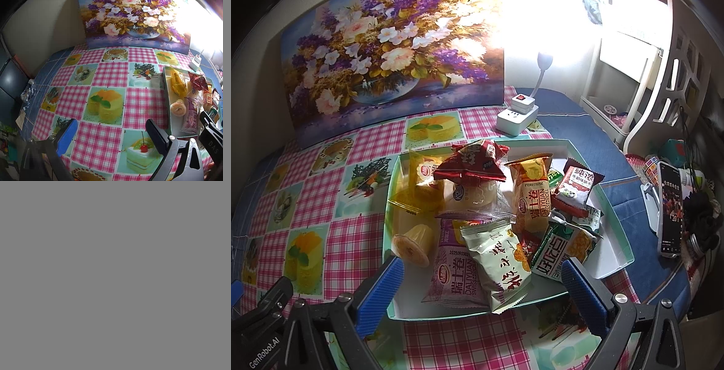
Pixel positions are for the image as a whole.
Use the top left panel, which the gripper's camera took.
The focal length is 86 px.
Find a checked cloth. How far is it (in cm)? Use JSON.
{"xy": [109, 78], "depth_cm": 29.8}
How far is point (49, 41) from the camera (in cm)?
49.9
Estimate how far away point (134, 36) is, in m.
0.343
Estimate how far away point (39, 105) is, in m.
0.304
